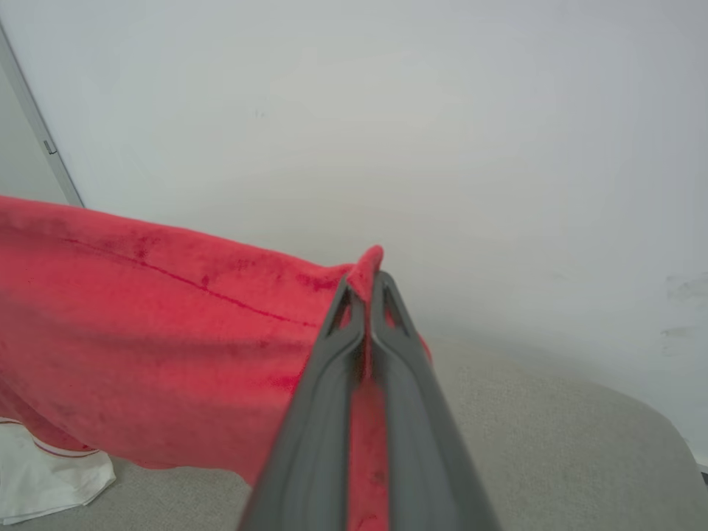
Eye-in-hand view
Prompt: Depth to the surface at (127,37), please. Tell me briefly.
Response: It's about 668 millimetres away.

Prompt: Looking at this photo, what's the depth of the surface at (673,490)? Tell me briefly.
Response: I'd say 384 millimetres.

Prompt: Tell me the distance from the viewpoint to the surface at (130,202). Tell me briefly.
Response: Estimated at 958 millimetres.

